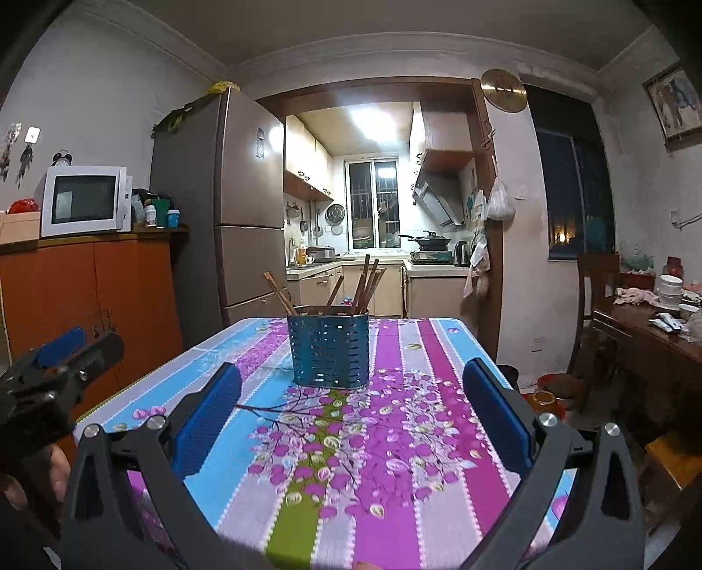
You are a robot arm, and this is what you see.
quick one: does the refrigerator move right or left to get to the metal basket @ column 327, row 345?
right
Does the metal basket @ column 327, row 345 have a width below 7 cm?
no
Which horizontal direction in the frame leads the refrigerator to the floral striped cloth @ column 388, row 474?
right
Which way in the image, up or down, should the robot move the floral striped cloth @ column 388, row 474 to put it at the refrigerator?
up
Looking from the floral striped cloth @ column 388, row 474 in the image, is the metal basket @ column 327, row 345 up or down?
up
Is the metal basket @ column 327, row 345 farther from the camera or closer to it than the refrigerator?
closer
